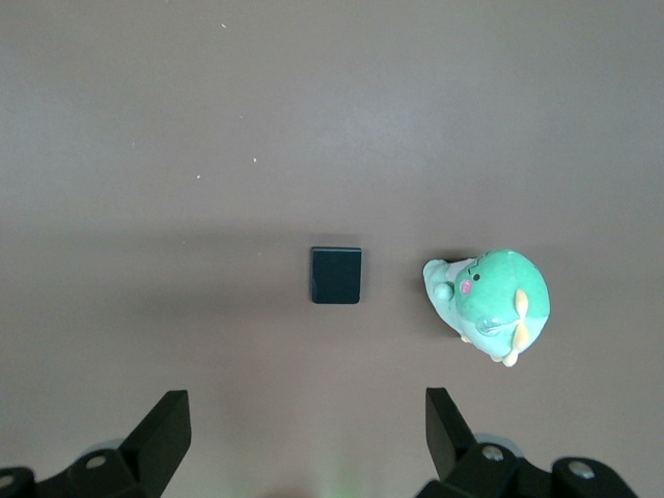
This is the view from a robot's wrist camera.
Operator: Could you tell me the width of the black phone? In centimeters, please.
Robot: The black phone: about 7.3 centimetres.
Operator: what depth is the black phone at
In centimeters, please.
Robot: Maybe 59.1 centimetres.
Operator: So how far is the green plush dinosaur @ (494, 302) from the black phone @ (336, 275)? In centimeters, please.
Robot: That's roughly 23.2 centimetres.
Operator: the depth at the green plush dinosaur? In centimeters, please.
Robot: 43.6 centimetres, roughly.
